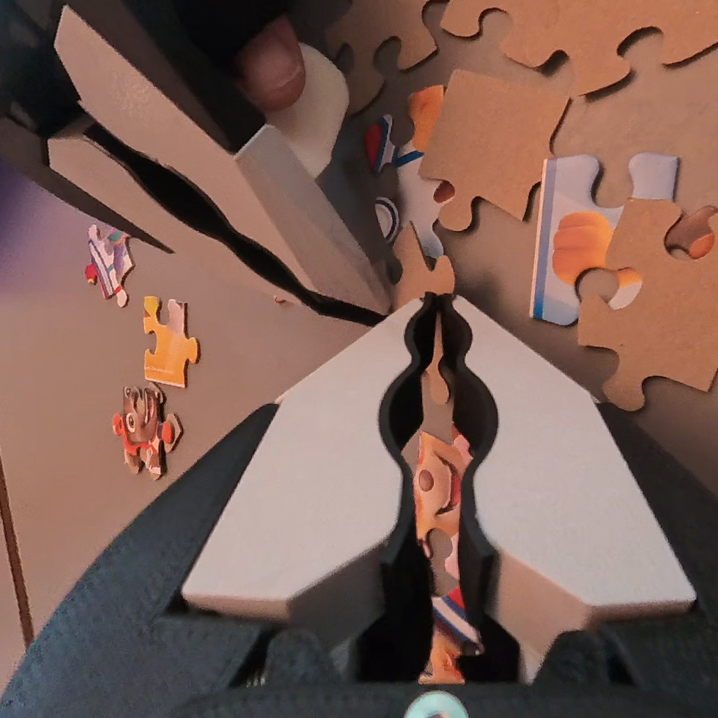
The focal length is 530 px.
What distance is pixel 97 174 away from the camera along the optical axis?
0.532ft

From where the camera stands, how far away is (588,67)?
127 mm

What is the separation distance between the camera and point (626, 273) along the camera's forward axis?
12.5 centimetres

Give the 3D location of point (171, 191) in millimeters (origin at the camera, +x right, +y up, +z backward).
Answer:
(-50, 48, -161)

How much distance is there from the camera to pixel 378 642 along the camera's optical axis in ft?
0.575

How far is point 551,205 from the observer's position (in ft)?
0.447

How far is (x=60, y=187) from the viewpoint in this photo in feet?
0.584

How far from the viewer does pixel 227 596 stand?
68mm

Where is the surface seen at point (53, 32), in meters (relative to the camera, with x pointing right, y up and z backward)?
(-0.063, 0.070, -0.127)

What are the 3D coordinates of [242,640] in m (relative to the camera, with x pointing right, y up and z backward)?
(-0.012, -0.031, -0.063)

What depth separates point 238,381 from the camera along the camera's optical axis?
0.771 feet

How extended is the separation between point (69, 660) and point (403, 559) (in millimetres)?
39

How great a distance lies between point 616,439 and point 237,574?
0.059m

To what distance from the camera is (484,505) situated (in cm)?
7.4
